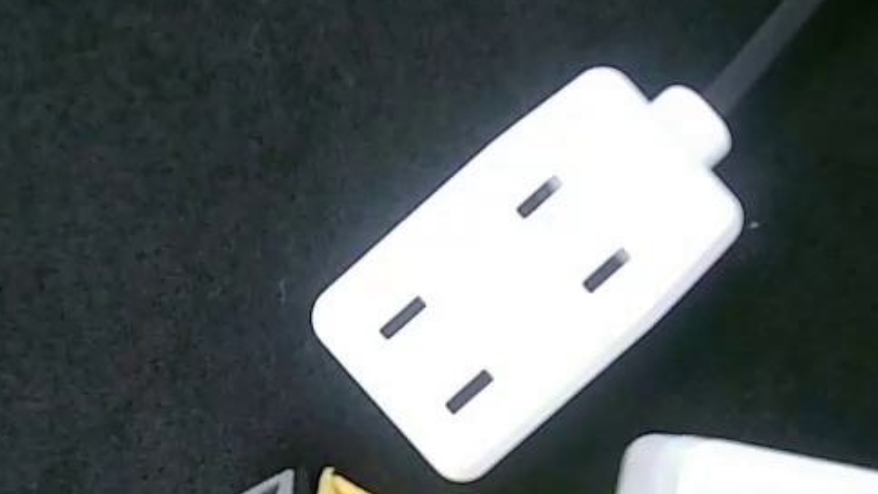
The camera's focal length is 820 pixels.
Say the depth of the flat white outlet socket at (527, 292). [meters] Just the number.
0.097
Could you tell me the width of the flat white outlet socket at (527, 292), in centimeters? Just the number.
2.9
